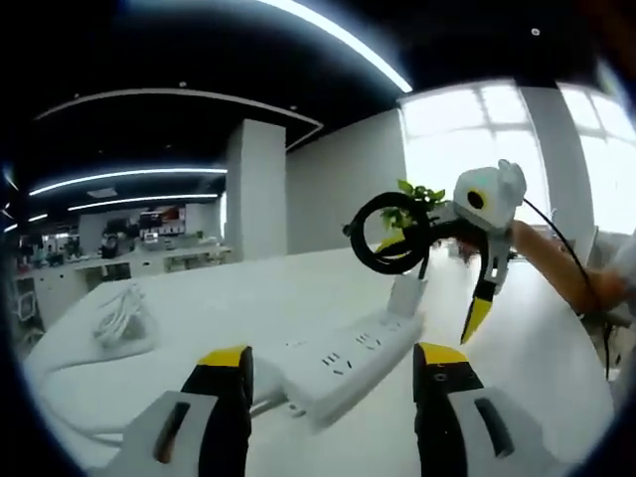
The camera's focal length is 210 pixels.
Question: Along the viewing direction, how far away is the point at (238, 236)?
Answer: ~294.3cm

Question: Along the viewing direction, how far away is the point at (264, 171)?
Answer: ~301.0cm

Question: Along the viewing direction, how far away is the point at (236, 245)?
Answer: ~302.4cm

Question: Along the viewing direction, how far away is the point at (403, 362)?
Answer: ~17.3cm

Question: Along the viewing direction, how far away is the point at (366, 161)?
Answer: ~265.3cm

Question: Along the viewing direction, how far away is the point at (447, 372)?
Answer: ~7.2cm

